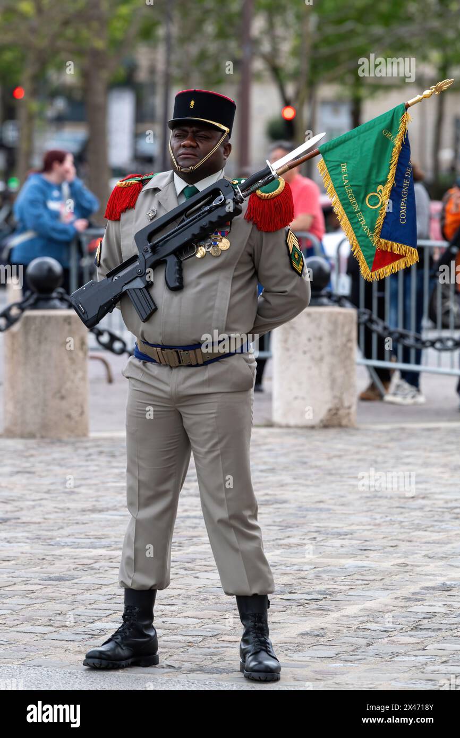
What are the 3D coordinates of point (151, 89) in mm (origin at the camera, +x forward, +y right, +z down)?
(70125, -4060, -14492)

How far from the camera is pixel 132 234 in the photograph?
15.3 ft

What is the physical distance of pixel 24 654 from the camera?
15.4ft

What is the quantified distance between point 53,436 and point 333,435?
204cm

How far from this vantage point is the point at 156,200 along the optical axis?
4629mm

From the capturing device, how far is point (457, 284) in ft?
38.9

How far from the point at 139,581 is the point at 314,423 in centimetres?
568

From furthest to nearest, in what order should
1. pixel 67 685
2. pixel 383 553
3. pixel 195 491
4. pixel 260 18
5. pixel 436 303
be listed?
pixel 260 18, pixel 436 303, pixel 195 491, pixel 383 553, pixel 67 685

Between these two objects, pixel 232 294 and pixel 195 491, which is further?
pixel 195 491

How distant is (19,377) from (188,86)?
35.3m

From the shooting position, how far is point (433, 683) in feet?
14.1

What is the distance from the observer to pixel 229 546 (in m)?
4.53

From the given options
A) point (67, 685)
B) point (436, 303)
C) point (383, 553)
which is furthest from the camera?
point (436, 303)

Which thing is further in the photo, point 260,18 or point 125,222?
point 260,18

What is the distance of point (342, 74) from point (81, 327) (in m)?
33.2

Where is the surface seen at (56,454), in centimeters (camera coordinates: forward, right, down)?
(904, -116, 57)

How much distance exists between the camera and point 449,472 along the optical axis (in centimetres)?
851

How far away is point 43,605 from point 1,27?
95.1 feet

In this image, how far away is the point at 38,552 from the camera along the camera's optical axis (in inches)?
247

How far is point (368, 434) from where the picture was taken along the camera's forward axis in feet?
32.8

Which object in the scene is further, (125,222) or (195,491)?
(195,491)

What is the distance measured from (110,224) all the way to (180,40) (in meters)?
38.7

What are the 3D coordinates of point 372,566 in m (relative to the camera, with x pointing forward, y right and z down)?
(6.05, 0.63, 0.88)
